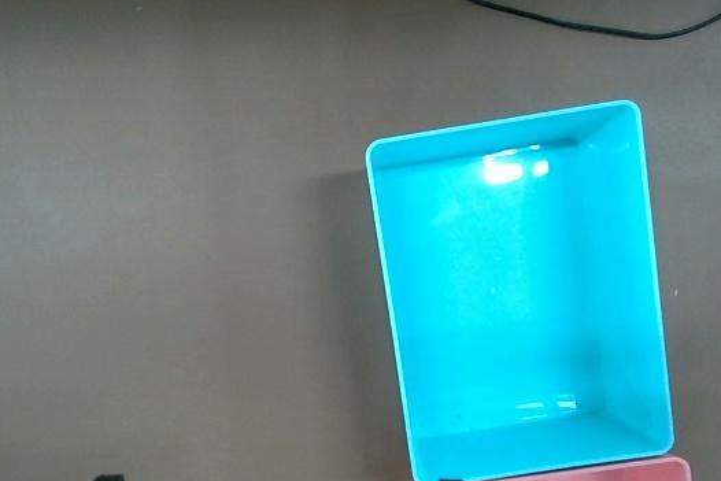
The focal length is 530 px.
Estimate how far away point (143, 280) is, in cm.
57.6
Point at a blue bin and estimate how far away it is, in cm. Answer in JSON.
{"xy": [514, 226], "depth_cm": 56.2}
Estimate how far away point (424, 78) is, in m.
0.552
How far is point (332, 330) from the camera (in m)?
0.576
